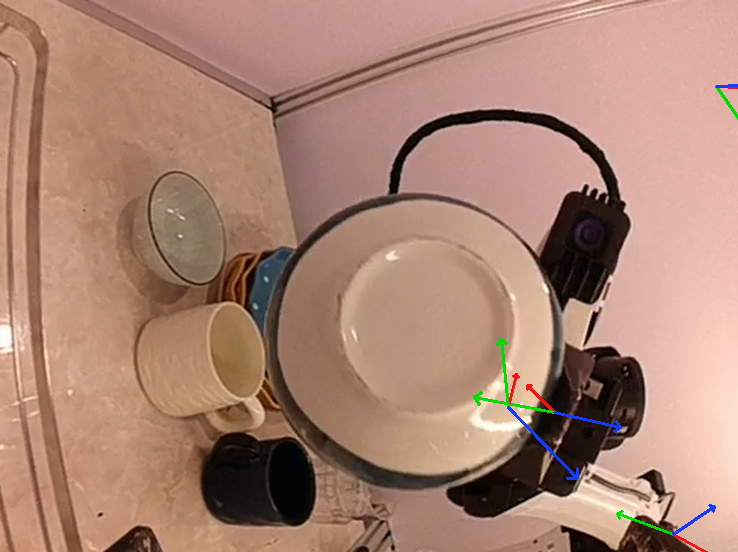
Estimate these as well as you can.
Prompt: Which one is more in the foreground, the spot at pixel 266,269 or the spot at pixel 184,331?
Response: The spot at pixel 184,331

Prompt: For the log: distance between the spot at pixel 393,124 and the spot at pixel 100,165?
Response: About 51.6 cm

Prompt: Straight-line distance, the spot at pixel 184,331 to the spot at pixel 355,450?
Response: About 33.0 cm

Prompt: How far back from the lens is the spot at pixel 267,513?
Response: About 45.4 cm

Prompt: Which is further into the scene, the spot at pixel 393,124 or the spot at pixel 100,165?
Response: The spot at pixel 393,124

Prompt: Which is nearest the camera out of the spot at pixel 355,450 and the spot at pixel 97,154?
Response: The spot at pixel 355,450

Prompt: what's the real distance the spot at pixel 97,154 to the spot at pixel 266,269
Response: About 22.8 cm

